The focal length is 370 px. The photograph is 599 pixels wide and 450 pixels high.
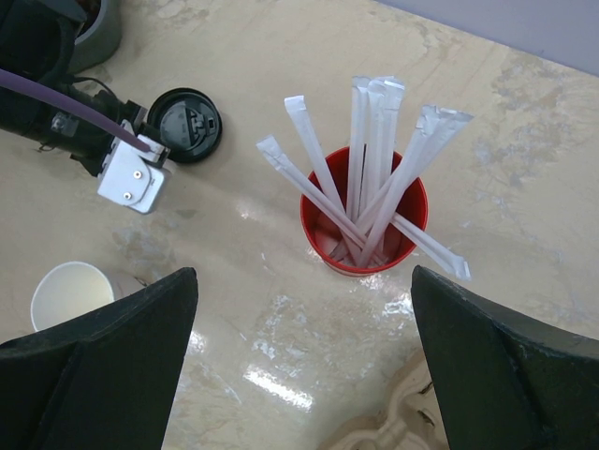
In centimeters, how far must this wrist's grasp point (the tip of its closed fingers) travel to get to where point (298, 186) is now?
15.5

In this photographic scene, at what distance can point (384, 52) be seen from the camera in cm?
48.5

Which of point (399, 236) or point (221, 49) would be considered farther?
point (221, 49)

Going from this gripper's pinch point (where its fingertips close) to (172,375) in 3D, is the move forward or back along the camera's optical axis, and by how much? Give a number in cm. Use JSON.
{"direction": "back", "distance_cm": 2.7}

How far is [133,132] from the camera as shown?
33.6 cm

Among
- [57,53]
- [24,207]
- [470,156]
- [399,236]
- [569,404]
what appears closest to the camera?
[569,404]

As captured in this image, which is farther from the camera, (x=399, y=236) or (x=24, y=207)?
(x=24, y=207)

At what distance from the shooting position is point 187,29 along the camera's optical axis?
52.1 centimetres

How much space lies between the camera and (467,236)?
0.437 m

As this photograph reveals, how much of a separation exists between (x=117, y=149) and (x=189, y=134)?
18.0 cm

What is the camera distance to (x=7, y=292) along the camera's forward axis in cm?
48.4

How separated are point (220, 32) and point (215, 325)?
0.401 metres

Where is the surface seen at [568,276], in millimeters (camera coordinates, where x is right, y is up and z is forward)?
(301, -52, 419)

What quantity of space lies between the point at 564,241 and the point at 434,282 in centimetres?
39.7

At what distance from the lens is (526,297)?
420 mm

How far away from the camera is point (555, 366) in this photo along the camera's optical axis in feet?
0.206

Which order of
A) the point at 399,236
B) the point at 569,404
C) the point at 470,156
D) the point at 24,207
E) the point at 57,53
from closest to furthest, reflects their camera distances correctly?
1. the point at 569,404
2. the point at 57,53
3. the point at 399,236
4. the point at 470,156
5. the point at 24,207

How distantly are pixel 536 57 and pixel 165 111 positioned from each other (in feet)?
1.571

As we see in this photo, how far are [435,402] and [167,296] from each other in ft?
1.130

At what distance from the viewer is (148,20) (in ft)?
1.738

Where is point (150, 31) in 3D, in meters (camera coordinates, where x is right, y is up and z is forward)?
(-0.227, 0.288, 0.526)

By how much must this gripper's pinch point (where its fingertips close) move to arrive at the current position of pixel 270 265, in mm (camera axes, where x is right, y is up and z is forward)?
(-43, -25, 306)

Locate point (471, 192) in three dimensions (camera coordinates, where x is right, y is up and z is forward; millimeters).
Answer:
(199, 46, 445)

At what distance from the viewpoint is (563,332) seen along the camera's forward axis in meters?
0.083

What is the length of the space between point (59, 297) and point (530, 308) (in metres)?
0.511

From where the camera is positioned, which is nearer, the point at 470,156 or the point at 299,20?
the point at 470,156

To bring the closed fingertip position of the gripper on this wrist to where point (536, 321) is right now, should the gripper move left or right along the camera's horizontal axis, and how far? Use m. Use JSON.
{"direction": "right", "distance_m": 0.059}
